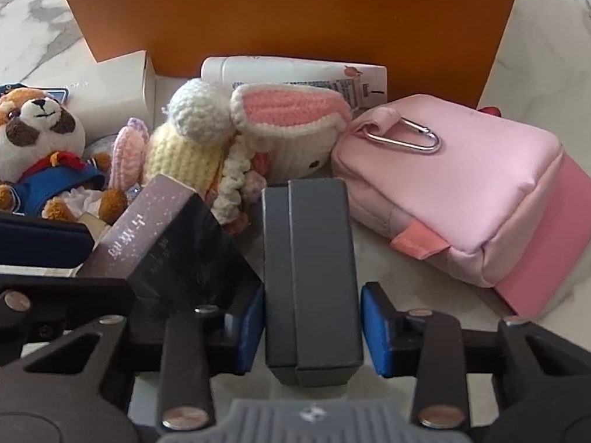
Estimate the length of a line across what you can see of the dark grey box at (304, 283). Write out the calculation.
True span ≈ 3.1 cm
Edge pixels: (263, 285), (357, 281)
Span in the image = √((357 − 263)² + (285 − 281)²) = 94 px
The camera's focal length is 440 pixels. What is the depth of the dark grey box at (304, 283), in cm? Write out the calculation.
Depth = focal length × true span / span in the image = 440 × 3.1 / 94 = 14.5 cm
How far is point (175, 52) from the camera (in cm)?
29.0
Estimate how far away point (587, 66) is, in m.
0.312
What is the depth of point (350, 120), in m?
0.242
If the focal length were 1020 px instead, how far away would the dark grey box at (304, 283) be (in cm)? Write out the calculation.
Depth = focal length × true span / span in the image = 1020 × 3.1 / 94 = 33.6 cm
